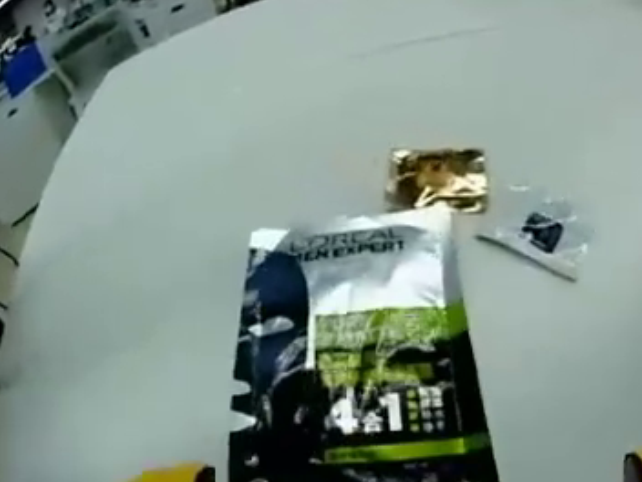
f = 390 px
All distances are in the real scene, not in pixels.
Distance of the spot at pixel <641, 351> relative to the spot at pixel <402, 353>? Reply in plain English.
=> The segment joining the spot at pixel <402, 353> and the spot at pixel <641, 351> has a length of 12.0 cm.
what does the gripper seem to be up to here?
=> it looks like it's about to pick up or sort packets on a table.
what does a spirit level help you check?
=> whether a surface is level
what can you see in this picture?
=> there's a big printed packet, a shiny gold packet and a small clear bag with something dark in it on a pale table, with yellow and black gripper tips at the bottom edge.
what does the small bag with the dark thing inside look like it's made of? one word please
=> plastic
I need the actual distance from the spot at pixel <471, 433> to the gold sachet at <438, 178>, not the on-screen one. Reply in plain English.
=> The distance of the spot at pixel <471, 433> from the gold sachet at <438, 178> is about 16.1 cm.
